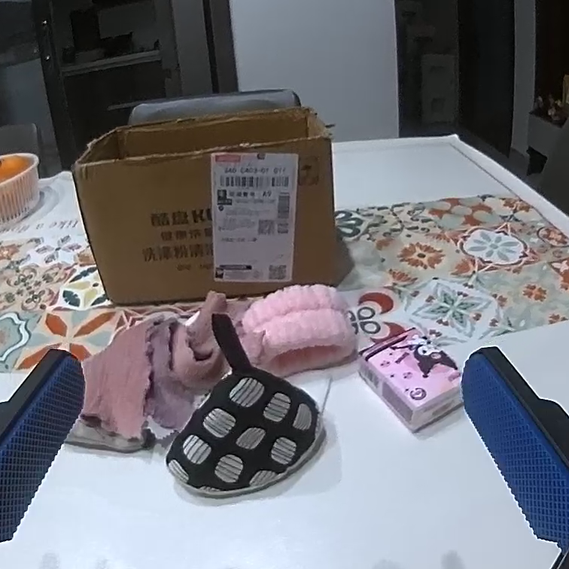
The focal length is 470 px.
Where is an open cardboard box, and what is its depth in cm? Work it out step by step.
Position in the image: (205, 217)
Edge pixels: (80, 211), (332, 188)
Span in pixels = √((332 − 80)² + (211 − 188)²) = 253 px
True span ≈ 23.1 cm
Depth = focal length × true span ÷ span in pixels = 470 × 23.1 ÷ 253 = 42.9 cm
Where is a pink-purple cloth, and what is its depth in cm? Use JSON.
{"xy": [122, 387], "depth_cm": 30.8}
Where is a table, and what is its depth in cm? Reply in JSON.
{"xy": [190, 564], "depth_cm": 20.7}
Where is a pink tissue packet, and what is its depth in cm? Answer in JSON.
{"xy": [407, 379], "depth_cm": 29.3}
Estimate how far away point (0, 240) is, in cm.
63.3
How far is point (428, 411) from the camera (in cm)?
27.8
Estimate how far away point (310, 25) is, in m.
1.542
